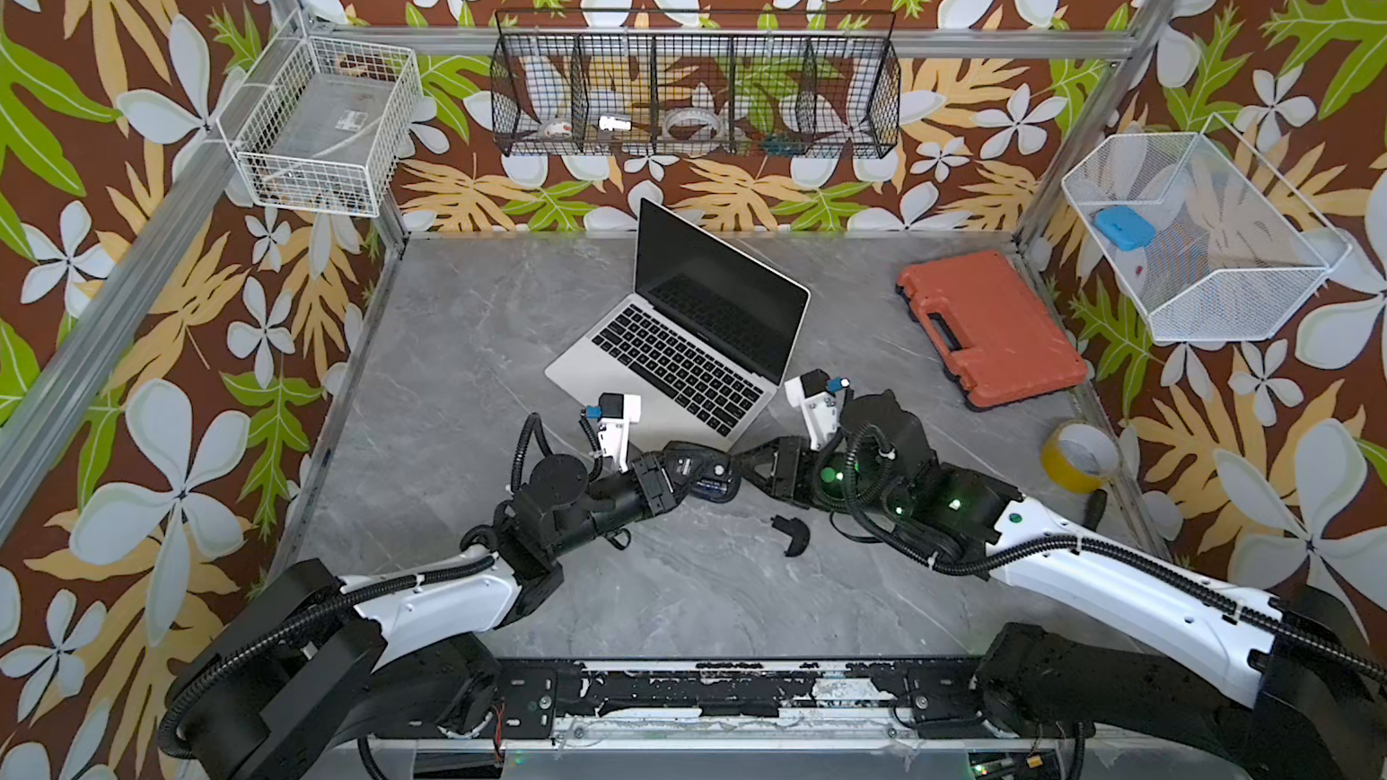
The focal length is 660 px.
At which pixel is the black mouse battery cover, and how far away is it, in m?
(796, 529), 0.882 m
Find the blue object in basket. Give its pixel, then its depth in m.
(1127, 228), 0.870 m
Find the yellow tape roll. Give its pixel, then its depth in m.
(1078, 457), 0.951 m
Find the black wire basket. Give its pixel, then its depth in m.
(581, 83), 0.979 m
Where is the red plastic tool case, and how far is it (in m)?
(991, 340), 1.015 m
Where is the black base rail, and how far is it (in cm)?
(631, 700), 76.4 cm
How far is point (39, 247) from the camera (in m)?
0.555
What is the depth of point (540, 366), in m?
1.044
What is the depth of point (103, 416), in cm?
62.1
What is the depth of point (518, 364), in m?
1.054
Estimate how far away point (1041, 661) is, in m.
0.631
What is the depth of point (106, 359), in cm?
58.8
